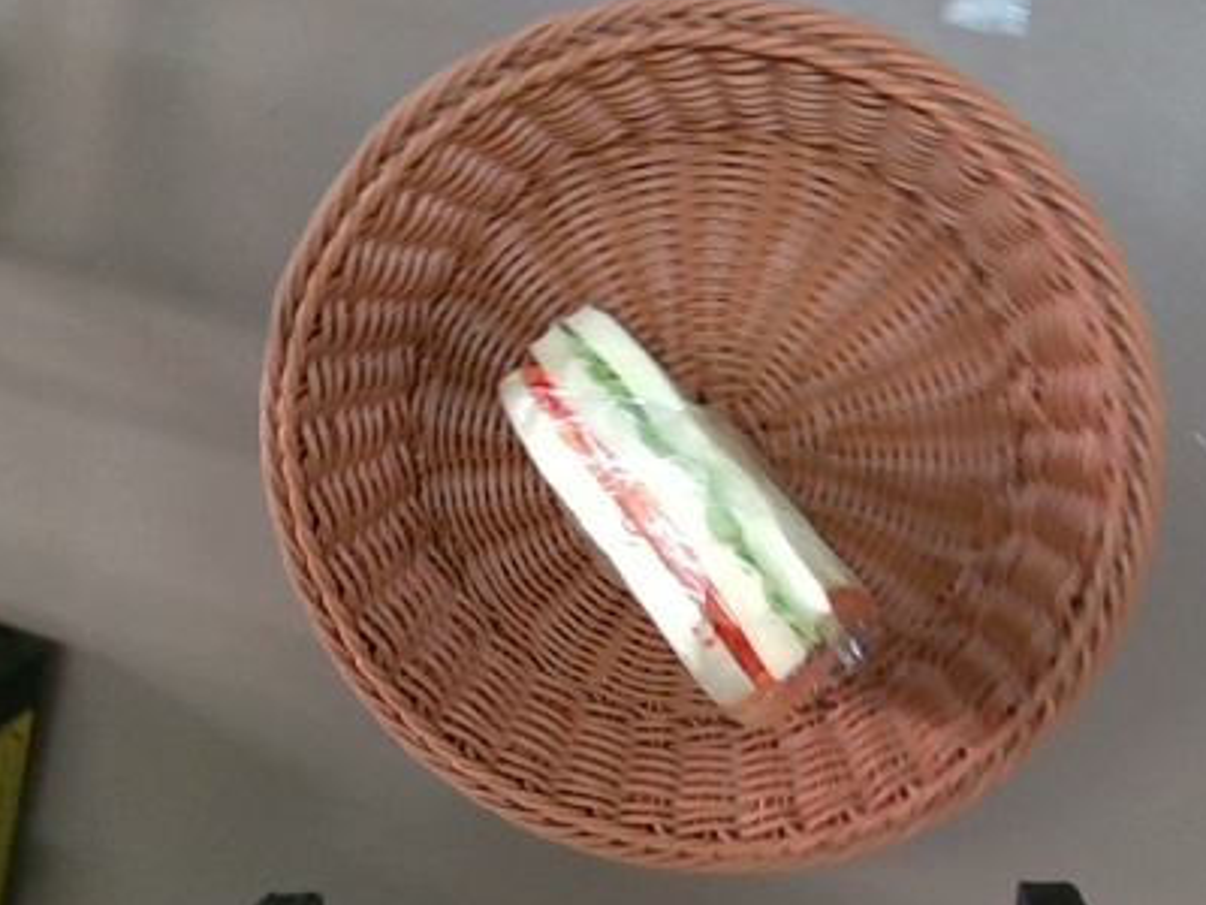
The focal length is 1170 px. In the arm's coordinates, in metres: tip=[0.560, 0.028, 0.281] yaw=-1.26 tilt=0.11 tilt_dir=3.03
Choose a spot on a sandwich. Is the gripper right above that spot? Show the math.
Sandwich: pixel (676, 520)
Spot straight below the gripper: (735, 479)
Offset right in the picture: about -0.017 m
Offset up in the picture: about -0.011 m
Picture right, in the arm's axes = (cos(yaw), sin(yaw)) = (cos(-1.26), sin(-1.26)) = (0.306, -0.952)
Picture up, in the arm's axes = (-sin(yaw), cos(yaw)) = (0.952, 0.306)
Move = offset right * picture right + offset up * picture up = -0.017 * (0.306, -0.952) + (-0.011) * (0.952, 0.306) = (-0.016, 0.013) m
New position = tip + move = (0.560, 0.028) + (-0.016, 0.013) = (0.544, 0.041) m
Length of the move = sqrt((-0.016)^2 + 0.013^2) = 0.021 m
Lined up (within 0.02 m)? 0.021 >= 0.02, so no
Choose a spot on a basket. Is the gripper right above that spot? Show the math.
Basket: pixel (984, 312)
Spot straight below the gripper: (735, 479)
Offset right in the picture: about 0.083 m
Offset up in the picture: about 0.039 m
Picture right, in the arm's axes = (cos(yaw), sin(yaw)) = (cos(-1.26), sin(-1.26)) = (0.306, -0.952)
Picture up, in the arm's axes = (-sin(yaw), cos(yaw)) = (0.952, 0.306)
Move = offset right * picture right + offset up * picture up = 0.083 * (0.306, -0.952) + 0.039 * (0.952, 0.306) = (0.063, -0.067) m
New position = tip + move = (0.560, 0.028) + (0.063, -0.067) = (0.623, -0.039) m
Length of the move = sqrt(0.063^2 + (-0.067)^2) = 0.092 m
Lined up (within 0.02 m)? 0.092 >= 0.02, so no
